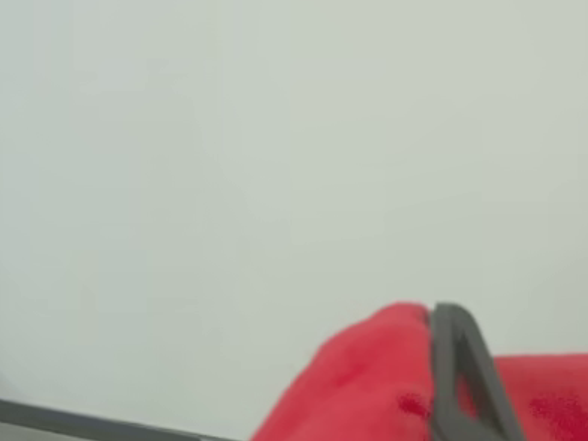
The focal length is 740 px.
So how far away from us is point x=530, y=33 in this picture? Round it. 48cm
please estimate depth for point x=240, y=411
Round it. 85cm
Depth of point x=569, y=254 from the viewer? Round it. 53cm
Measured from the camera, is point x=96, y=105 farther than point x=542, y=305? Yes
Determine whether point x=96, y=202 is positioned at a distance of less than 30cm from the camera. No
Give me the depth of point x=255, y=229. Round it. 70cm
Give the 3D distance separating point x=96, y=105 and point x=530, y=33. Round it. 42cm
